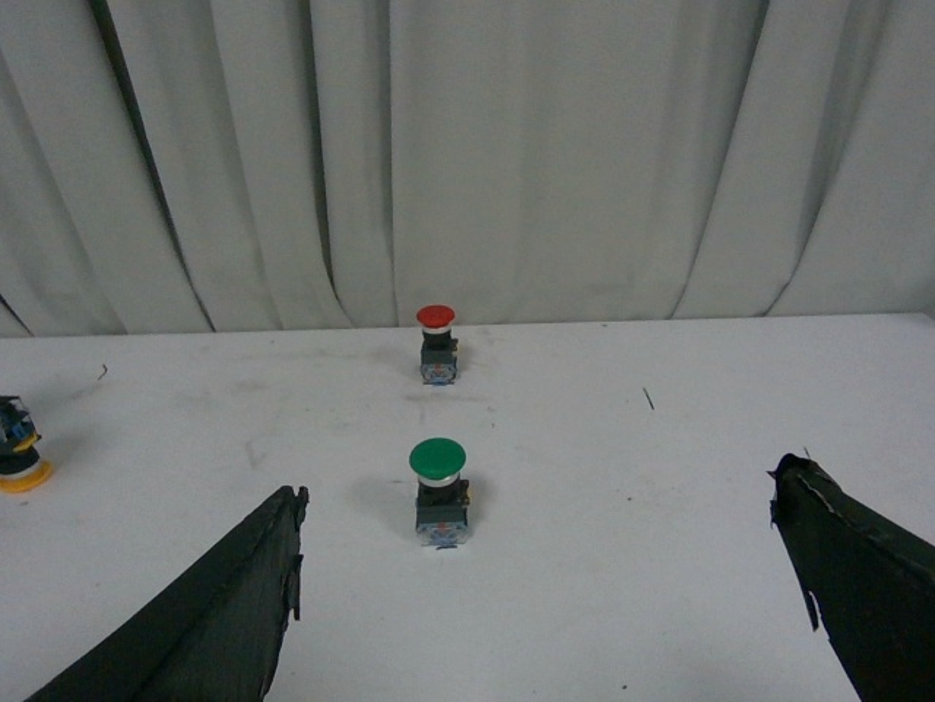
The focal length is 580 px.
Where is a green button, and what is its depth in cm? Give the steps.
Pixel: (436, 459)
Endpoints: (409, 458), (465, 458)
Span in pixels = 465 - 409 = 56 px
Actual span ≈ 3.7 cm
Distance = focal length * actual span / span in pixels = 580 * 3.7 / 56 = 38.3 cm
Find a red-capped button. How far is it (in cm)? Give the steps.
Pixel: (436, 315)
Endpoints: (417, 316), (453, 316)
Span in pixels = 453 - 417 = 36 px
Actual span ≈ 3.6 cm
Distance = focal length * actual span / span in pixels = 580 * 3.6 / 36 = 58.0 cm
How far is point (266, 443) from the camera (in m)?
0.526
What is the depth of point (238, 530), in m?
0.084
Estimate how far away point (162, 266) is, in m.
0.651
